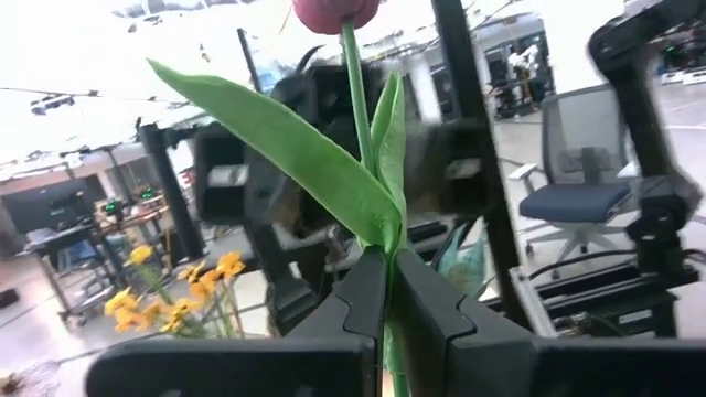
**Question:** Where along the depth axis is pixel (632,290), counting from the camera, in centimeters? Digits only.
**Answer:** 55.2

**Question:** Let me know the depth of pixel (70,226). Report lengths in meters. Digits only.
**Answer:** 3.581

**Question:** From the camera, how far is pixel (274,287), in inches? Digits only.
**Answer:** 23.0

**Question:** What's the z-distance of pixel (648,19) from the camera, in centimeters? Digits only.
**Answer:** 47.4

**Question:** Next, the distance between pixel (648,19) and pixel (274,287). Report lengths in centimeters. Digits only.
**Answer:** 66.0

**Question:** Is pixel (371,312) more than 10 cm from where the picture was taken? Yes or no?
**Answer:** No

